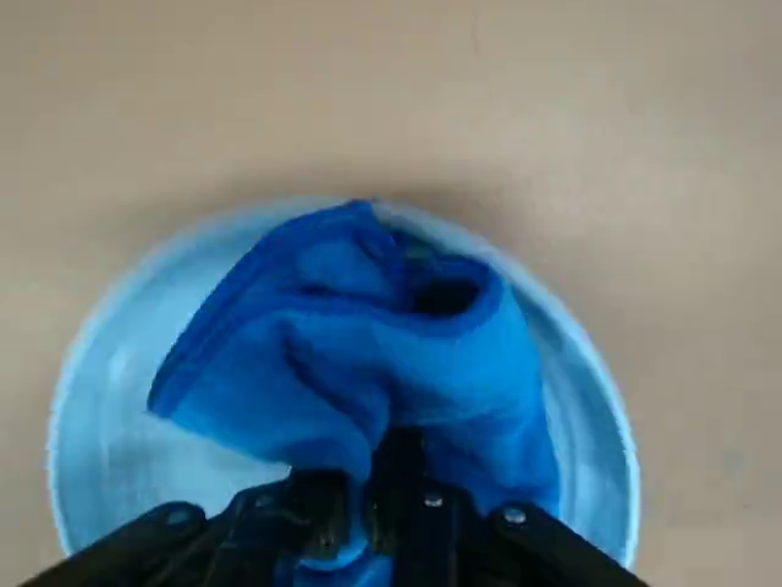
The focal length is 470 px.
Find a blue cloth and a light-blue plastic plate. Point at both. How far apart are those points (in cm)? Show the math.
Blue cloth: pixel (346, 330), depth ≈ 12.9 cm
Light-blue plastic plate: pixel (120, 461), depth ≈ 17.5 cm
Gap across the image ≈ 10.3 cm
Depth gap = 17.5 - 12.9 = 4.6 cm
Total distance = √(gap across the image² + depth gap²) = √(10.3² + 4.6²) = 11.3 cm
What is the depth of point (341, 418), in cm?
12.7
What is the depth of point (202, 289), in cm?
16.0
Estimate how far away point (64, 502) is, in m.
0.165
